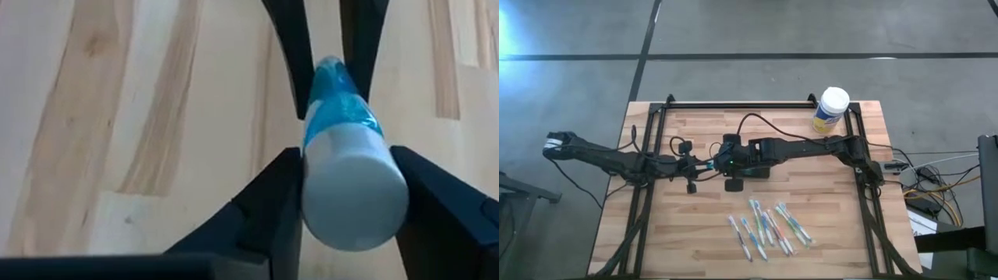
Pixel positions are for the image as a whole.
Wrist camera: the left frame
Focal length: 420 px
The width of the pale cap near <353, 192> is 21 millimetres.
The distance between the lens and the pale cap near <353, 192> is 84 millimetres.
